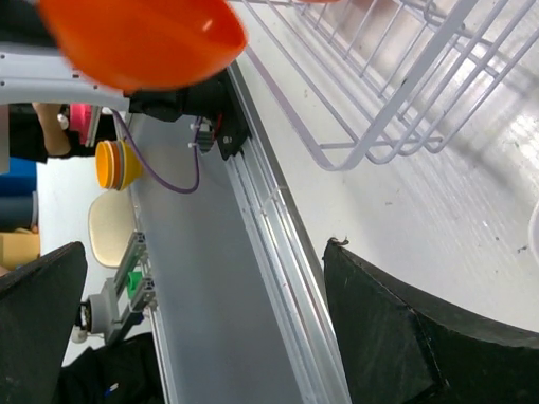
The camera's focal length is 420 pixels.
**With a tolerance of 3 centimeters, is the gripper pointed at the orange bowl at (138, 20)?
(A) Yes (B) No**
(B) No

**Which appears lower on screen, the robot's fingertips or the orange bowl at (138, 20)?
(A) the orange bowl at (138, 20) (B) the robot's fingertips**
(B) the robot's fingertips

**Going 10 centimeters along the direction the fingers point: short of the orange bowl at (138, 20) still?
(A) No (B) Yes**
(A) No

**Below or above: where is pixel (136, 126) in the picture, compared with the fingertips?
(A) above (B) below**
(A) above

